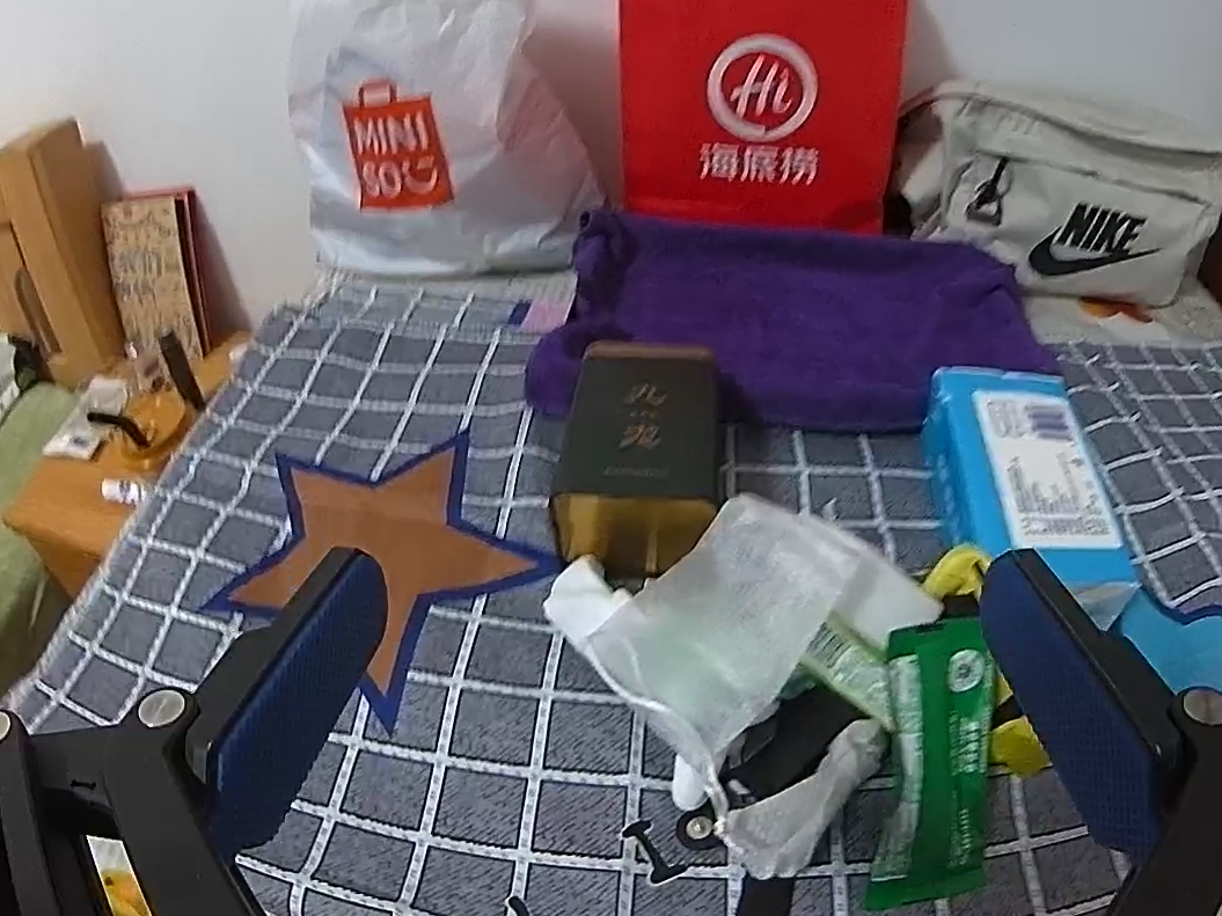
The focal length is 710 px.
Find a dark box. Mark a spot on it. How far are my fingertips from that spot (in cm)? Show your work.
Where the fingertips would meet: at (684, 537), depth ≈ 13.1 cm
Dark box: at (641, 452), depth ≈ 33.8 cm
Forward = object depth − fingertip depth = 33.8 − 13.1 = 20.7 cm
Right of the fingertips ≈ -2.1 cm
Down from the fingertips ≈ 1.3 cm
Total distance = √(forward² + right² + down²) = √(20.7² + (-2.1)² + 1.3²) = 20.8 cm
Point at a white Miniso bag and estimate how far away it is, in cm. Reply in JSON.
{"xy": [421, 93], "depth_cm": 45.2}
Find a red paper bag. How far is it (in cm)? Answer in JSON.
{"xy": [762, 81], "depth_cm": 52.7}
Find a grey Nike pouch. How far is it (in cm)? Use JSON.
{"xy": [1069, 197], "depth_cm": 54.5}
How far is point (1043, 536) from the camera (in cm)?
30.4
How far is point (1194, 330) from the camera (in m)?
0.569
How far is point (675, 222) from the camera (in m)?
0.593
